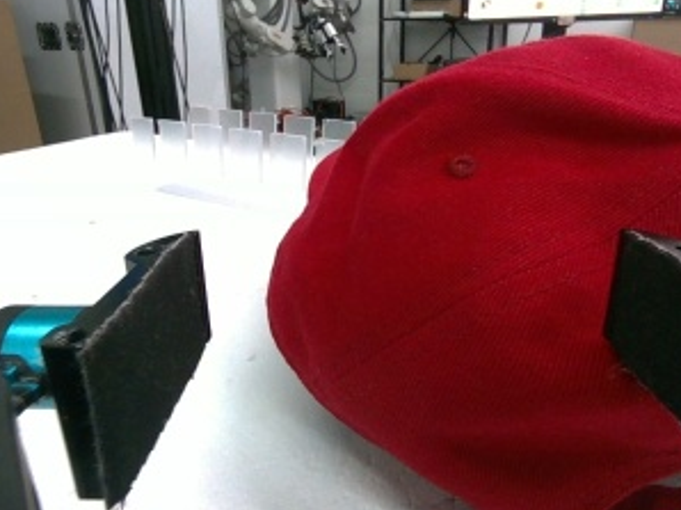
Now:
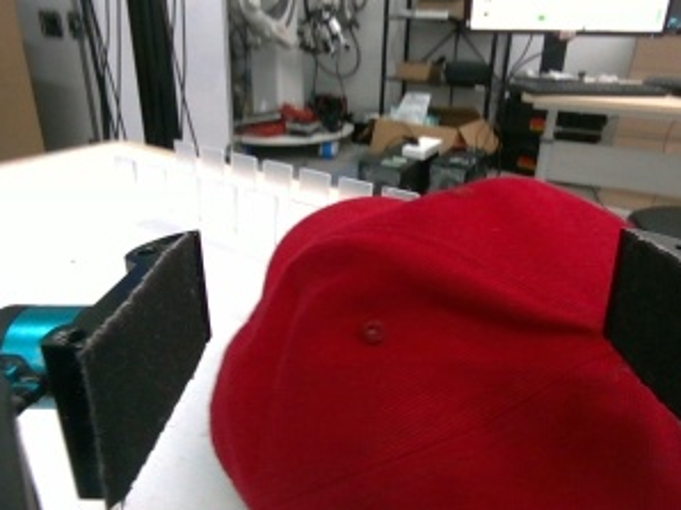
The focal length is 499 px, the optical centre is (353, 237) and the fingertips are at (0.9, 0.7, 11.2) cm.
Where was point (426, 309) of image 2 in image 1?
[516, 138]
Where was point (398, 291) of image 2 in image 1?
[483, 122]
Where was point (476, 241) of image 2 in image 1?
[568, 65]
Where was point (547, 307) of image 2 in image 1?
[656, 118]
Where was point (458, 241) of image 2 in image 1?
[549, 65]
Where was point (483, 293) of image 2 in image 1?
[582, 110]
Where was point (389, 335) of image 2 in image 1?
[481, 166]
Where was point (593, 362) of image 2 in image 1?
out of view
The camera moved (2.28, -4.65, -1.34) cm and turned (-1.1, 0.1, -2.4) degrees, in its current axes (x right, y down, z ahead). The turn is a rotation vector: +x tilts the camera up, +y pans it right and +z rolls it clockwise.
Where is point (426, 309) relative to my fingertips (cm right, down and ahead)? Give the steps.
Match in image 1: (516, 138)
Lens distortion: small
Corrected for the turn = (516, 138) rotated by (1.1, -0.1, 2.4) degrees = (520, 135)
Disparity in y = 135 - 309 = -174 px
Pixels from centre = 135 - 237 = -102 px
Depth = (focal length · move down - pixels from centre · move ahead) / disparity = (499 · (-4.65) - (-102) · (-1.34)) / (-174) = (-2320.35 - 136.68) / (-174) = -2457.03 / (-174) = 14.1 cm
Right of the camera = (x - centre x) · depth / focal length = (426 - 353) · 14.1 / 499 = 2.1 cm
Down from the camera = (y - centre y) · depth / focal length = (309 - 237) · 14.1 / 499 = 2.0 cm
From the fingertips = (right, down, depth) - fingertips = (2.1, 2.0, 14.1) - (0.9, 0.7, 11.2) = (1.2, 1.3, 2.9) cm
Is that point where the fingertips would close? no
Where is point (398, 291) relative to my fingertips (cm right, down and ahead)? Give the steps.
Match in image 1: (483, 122)
Lens distortion: small
Corrected for the turn = (483, 122) rotated by (1.1, -0.1, 2.4) degrees = (488, 117)
Disparity in y = 117 - 291 = -174 px
Pixels from centre = 117 - 237 = -120 px
Depth = (focal length · move down - pixels from centre · move ahead) / disparity = (499 · (-4.65) - (-120) · (-1.34)) / (-174) = (-2320.35 - 160.8) / (-174) = -2481.15 / (-174) = 14.3 cm
Right of the camera = (x - centre x) · depth / focal length = (398 - 353) · 14.3 / 499 = 1.3 cm
Down from the camera = (y - centre y) · depth / focal length = (291 - 237) · 14.3 / 499 = 1.5 cm
From the fingertips = (right, down, depth) - fingertips = (1.3, 1.5, 14.3) - (0.9, 0.7, 11.2) = (0.4, 0.8, 3.1) cm
Is that point where the fingertips would close? no
